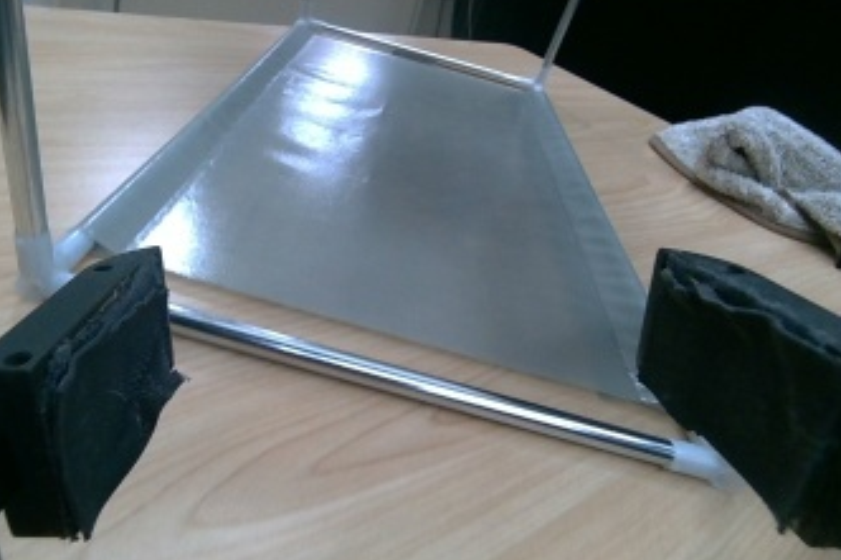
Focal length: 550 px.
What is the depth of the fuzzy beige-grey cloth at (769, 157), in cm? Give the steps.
Actual size: about 8.0 cm
Edges: (735, 208), (793, 122)
Size in pixels = sqrt((793 - 735)^2 + (208 - 122)^2) = 104 px
Distance from the camera = focal length * actual size / size in pixels = 550 * 8.0 / 104 = 42.3 cm
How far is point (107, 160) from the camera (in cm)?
28.9
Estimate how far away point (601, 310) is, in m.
0.282
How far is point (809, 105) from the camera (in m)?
0.883
